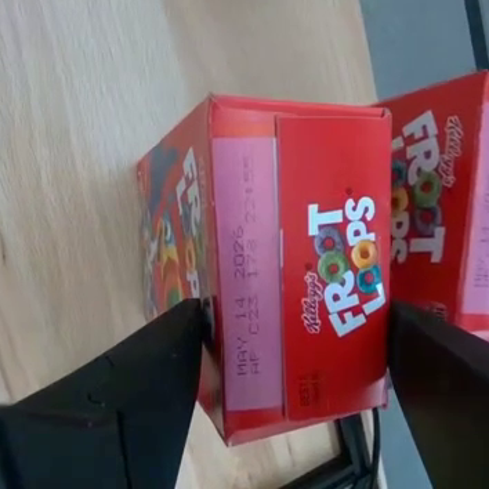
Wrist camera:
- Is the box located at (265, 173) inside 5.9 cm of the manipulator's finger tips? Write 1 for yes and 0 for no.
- 1
